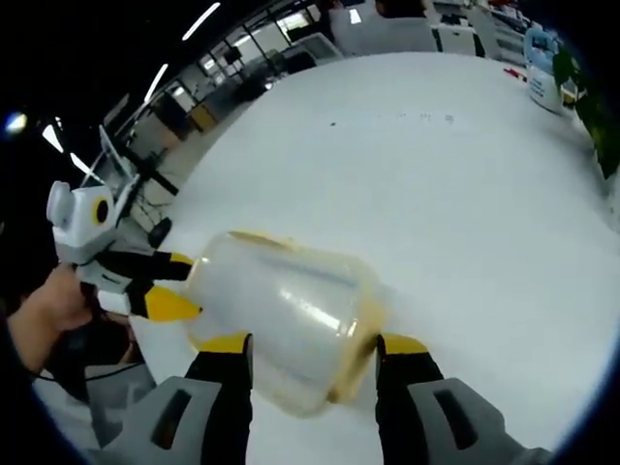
Given the spot at (213, 209) and the spot at (402, 315), the farther one from the lens is the spot at (213, 209).
The camera's distance to the spot at (344, 201) comes out to 243 mm.
The spot at (440, 167) sits 207 mm from the camera.
The direct distance between the spot at (402, 315) and the spot at (238, 96) works out to 5296 mm.
